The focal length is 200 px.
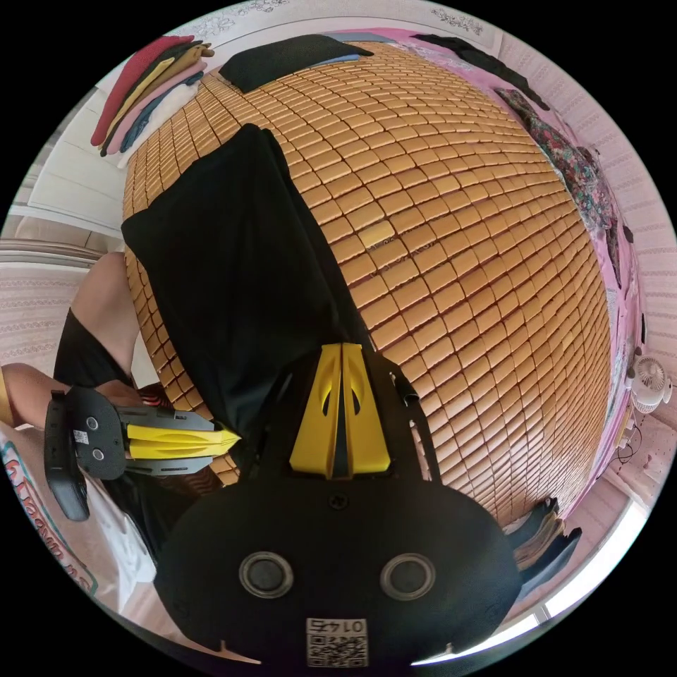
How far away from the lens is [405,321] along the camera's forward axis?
0.201 metres

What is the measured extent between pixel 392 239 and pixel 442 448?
25.7 centimetres

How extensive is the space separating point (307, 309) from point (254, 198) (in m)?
0.144

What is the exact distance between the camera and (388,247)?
191 millimetres

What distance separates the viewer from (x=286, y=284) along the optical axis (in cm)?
18.9

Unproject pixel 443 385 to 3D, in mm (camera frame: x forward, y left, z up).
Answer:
(209, -121, -46)

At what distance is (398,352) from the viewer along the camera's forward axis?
20.3 centimetres

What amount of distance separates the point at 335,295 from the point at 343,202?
107 millimetres

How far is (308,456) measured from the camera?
6.1 centimetres

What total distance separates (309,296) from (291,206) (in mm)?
103

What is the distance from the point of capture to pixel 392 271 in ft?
0.637

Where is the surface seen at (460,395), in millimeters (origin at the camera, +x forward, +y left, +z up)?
(209, -146, -60)

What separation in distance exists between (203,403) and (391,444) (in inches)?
9.74

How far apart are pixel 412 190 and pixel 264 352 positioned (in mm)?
250

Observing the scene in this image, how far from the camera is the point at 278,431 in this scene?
0.222 ft

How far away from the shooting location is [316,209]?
0.605 ft

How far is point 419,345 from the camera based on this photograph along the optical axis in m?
0.203

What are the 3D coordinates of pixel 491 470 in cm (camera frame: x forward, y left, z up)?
(21.9, -24.0, -19.6)
